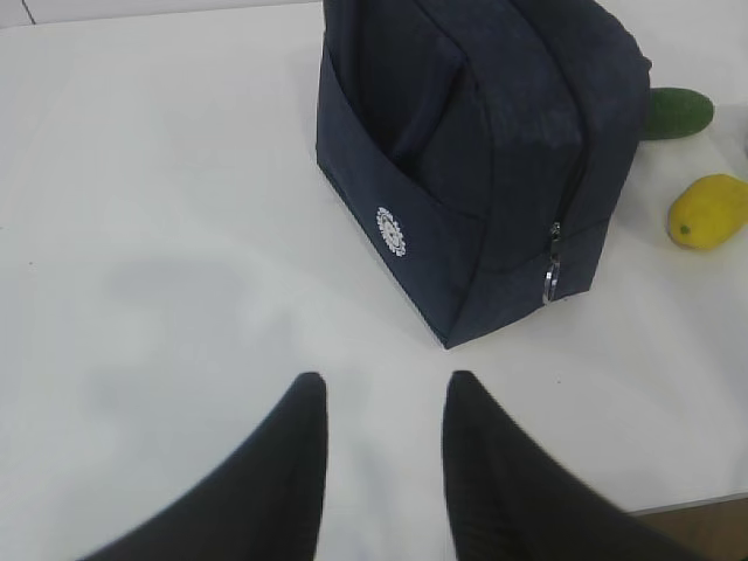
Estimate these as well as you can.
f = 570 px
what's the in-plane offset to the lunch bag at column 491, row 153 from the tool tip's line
53 millimetres to the right, then 22 millimetres up
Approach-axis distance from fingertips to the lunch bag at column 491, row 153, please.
175 millimetres
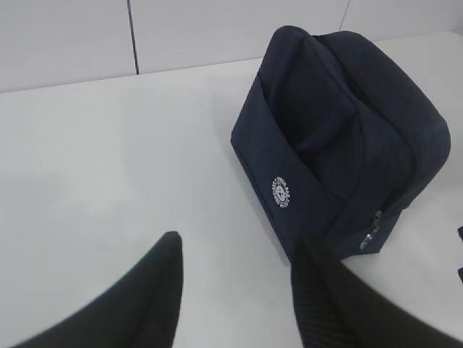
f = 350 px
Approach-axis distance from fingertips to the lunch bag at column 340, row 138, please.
207 millimetres
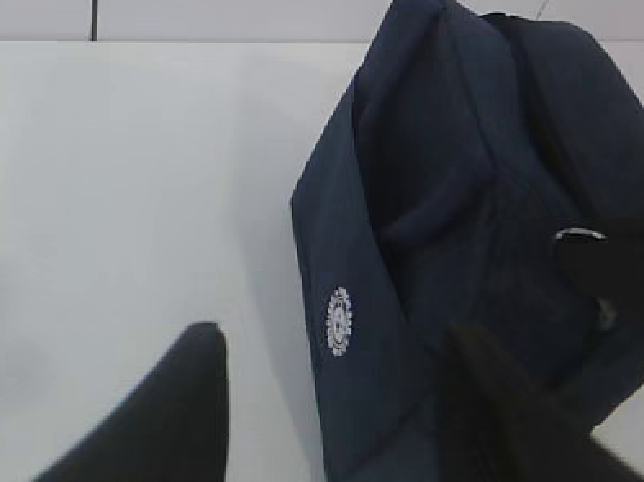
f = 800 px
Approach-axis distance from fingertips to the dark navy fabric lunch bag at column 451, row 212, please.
197 millimetres
